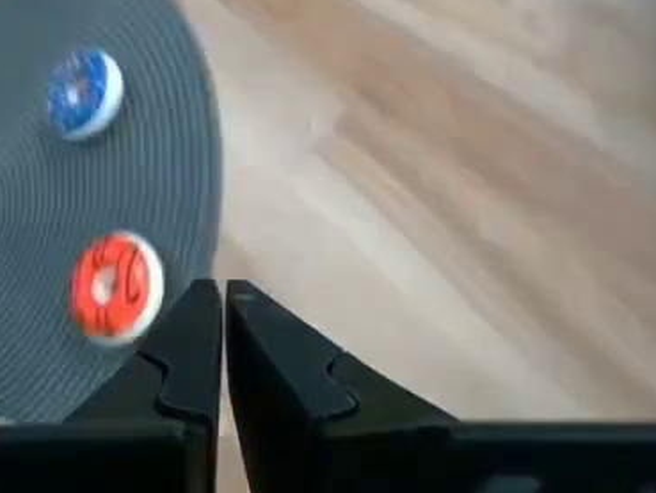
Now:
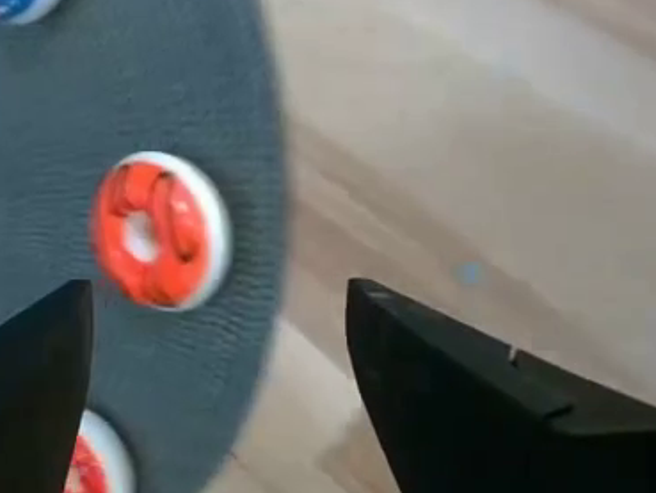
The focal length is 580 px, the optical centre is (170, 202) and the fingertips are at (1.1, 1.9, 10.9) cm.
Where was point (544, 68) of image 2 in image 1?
[367, 242]
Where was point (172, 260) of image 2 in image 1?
[121, 302]
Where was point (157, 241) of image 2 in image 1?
[115, 288]
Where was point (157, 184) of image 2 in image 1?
[125, 251]
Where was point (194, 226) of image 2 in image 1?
[142, 283]
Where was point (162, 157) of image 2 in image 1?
[134, 236]
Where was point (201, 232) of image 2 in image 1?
[145, 288]
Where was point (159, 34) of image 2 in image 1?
[154, 167]
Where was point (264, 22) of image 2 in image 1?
[218, 175]
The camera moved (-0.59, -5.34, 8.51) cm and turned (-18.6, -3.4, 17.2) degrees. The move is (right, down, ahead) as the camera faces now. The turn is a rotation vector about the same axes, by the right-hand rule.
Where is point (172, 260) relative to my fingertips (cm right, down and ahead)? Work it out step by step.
Match in image 1: (121, 302)
Lens distortion: small
Without the rotation = (121, 302) rotated by (18.6, 3.4, -17.2) degrees = (159, 120)
Shift in y = 120 − 260 = -140 px
Pixels from centre = 120 − 202 = -82 px
Depth = (focal length × move down − pixels from centre × move ahead) ÷ shift = (580 × (-5.34) − (-82) × 8.51) ÷ (-140) = (-3097.2 − (-697.82)) ÷ (-140) = -2399.38 ÷ (-140) = 17.1 cm
Right of the camera = (x − centre x) × depth ÷ focal length = (172 − 170) × 17.1 ÷ 580 = 0.1 cm
Down from the camera = (y − centre y) × depth ÷ focal length = (260 − 202) × 17.1 ÷ 580 = 1.7 cm
Offset = (right, down, depth) − fingertips = (0.1, 1.7, 17.1) − (1.1, 1.9, 10.9) = (-1.0, -0.2, 6.2) cm
Between the fingers? no
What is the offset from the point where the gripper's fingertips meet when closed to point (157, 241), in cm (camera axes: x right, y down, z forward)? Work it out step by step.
Match in image 1: (115, 288)
Lens distortion: small
Without the rotation = (115, 288) rotated by (18.6, 3.4, -17.2) degrees = (149, 108)
Shift in y = 108 − 241 = -133 px
Pixels from centre = 108 − 202 = -94 px
Depth = (focal length × move down − pixels from centre × move ahead) ÷ shift = (580 × (-5.34) − (-94) × 8.51) ÷ (-133) = (-3097.2 − (-799.94)) ÷ (-133) = -2297.26 ÷ (-133) = 17.3 cm
Right of the camera = (x − centre x) × depth ÷ focal length = (157 − 170) × 17.3 ÷ 580 = -0.4 cm
Down from the camera = (y − centre y) × depth ÷ focal length = (241 − 202) × 17.3 ÷ 580 = 1.2 cm
Offset = (right, down, depth) − fingertips = (-0.4, 1.2, 17.3) − (1.1, 1.9, 10.9) = (-1.5, -0.7, 6.4) cm
Between the fingers? no
